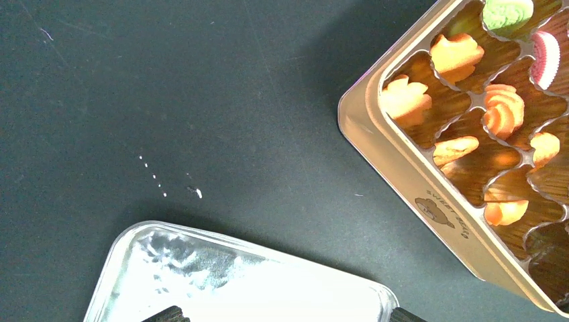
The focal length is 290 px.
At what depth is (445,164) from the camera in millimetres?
175

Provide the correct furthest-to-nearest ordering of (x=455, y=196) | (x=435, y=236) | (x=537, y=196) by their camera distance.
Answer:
(x=435, y=236) > (x=537, y=196) > (x=455, y=196)

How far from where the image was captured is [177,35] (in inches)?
7.02

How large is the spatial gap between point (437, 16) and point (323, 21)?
7.2cm

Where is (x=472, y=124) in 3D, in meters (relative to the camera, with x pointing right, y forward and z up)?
(0.104, 0.162, 0.022)

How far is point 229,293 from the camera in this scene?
0.18 metres

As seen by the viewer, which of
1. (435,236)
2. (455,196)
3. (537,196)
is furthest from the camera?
(435,236)

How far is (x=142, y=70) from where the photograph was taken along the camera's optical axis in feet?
0.57

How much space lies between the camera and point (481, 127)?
0.533 feet

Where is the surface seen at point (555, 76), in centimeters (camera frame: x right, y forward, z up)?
(16.3, 17.5, 5.3)

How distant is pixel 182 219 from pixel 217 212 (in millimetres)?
21

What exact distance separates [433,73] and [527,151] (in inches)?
2.63

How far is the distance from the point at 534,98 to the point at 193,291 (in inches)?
9.26

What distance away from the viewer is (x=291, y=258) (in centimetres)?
18.8

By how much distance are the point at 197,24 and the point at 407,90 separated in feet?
0.44

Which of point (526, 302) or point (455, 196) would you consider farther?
point (526, 302)

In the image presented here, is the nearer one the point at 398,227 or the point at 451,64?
the point at 451,64

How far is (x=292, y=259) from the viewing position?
7.39 inches

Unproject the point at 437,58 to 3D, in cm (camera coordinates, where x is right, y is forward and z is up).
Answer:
(8.8, 16.8, 6.1)

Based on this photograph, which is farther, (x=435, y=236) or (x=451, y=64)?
(x=435, y=236)

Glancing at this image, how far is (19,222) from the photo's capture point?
0.16m

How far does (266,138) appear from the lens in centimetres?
18.7

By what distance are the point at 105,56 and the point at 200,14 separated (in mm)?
62
